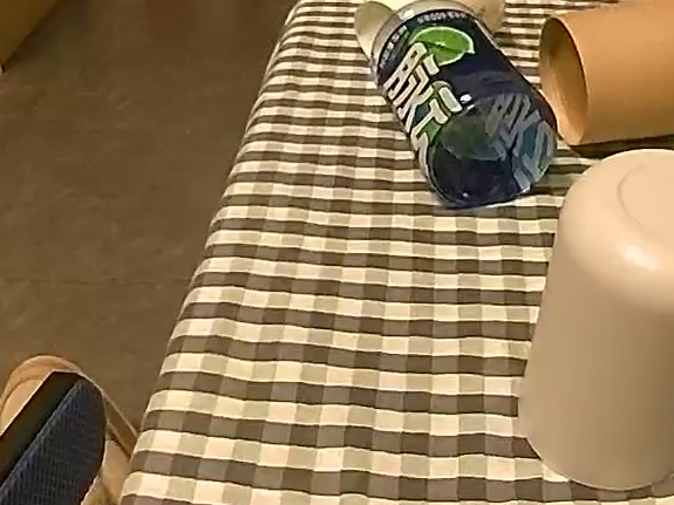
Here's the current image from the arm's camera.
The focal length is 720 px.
(1) For grasp planning: is the width of the blue bottle less than 1 in?
[A] No
[B] Yes
Solution: A
(2) With the blue bottle as the reference, is the brown paper cup to its left or right in the image?
[A] left
[B] right
Solution: B
